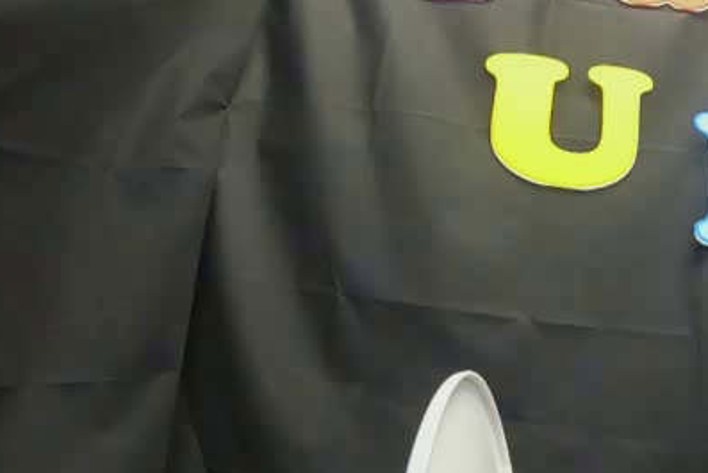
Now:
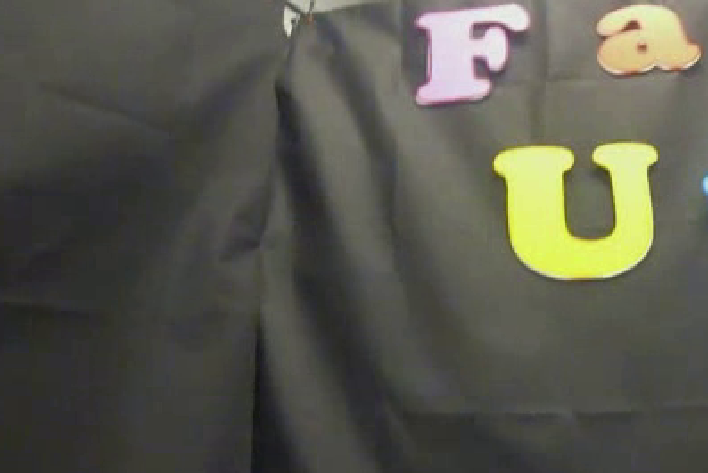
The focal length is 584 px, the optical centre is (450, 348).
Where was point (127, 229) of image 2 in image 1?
[96, 76]
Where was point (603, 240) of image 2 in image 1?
[585, 153]
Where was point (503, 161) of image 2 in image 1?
[496, 62]
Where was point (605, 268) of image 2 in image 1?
[583, 181]
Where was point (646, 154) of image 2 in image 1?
[641, 81]
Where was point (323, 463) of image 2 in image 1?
[259, 346]
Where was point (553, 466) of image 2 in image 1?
[498, 375]
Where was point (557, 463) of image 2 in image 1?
[502, 371]
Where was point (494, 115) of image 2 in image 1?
[495, 18]
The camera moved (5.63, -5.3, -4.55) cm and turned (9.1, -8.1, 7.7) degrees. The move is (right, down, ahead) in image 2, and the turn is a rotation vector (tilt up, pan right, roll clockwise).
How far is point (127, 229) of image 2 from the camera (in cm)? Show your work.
Same point in image 1: (96, 76)
Lens distortion: too large to triangulate
Depth by eye ≈ 80.8 cm
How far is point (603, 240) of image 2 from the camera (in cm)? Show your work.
Same point in image 1: (585, 153)
Lens distortion: too large to triangulate
Depth by eye ≈ 108.7 cm
